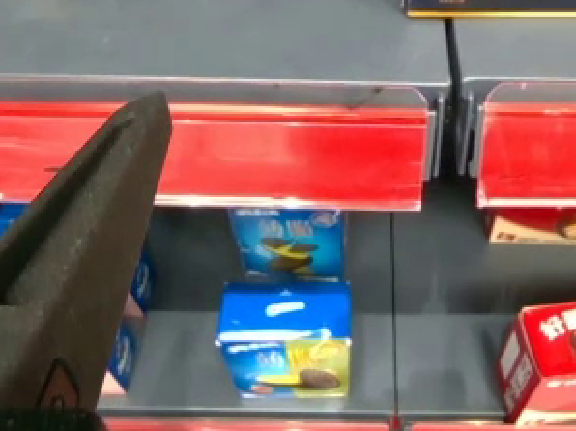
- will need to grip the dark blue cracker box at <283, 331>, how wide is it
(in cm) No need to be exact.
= 9
